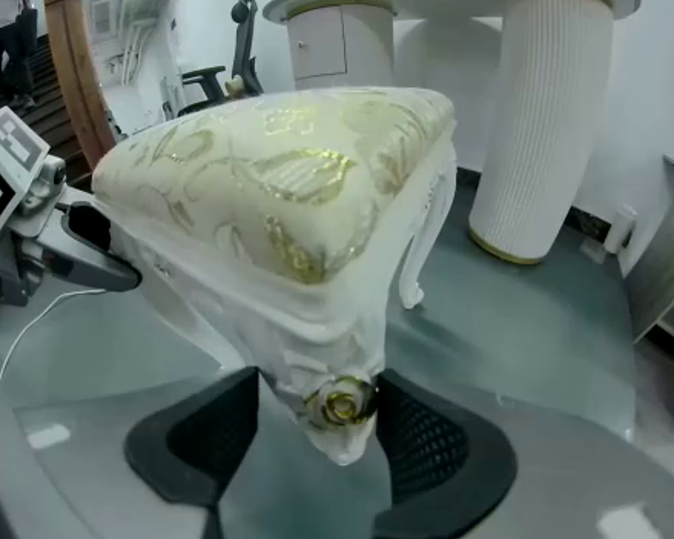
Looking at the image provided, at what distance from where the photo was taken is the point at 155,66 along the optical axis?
8.958ft

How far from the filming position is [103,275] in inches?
5.66

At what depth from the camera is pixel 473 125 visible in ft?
2.77

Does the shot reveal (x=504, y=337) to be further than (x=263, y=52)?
No

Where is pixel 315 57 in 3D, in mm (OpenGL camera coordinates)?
(-58, 706, -602)

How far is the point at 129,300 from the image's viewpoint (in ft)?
1.92

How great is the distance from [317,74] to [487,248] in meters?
0.80

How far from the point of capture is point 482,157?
903 mm

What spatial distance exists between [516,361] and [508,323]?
9.8 cm

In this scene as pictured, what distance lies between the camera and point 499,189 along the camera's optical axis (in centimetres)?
55.4

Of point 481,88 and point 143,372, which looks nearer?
point 143,372

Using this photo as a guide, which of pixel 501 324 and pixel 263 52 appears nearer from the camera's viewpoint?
pixel 501 324

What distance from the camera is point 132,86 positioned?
3.59 m

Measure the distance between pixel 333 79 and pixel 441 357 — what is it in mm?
869

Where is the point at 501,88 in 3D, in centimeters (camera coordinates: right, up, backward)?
(43.8, 45.9, -44.0)

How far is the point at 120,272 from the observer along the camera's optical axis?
0.497 feet

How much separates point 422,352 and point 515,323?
24.7cm
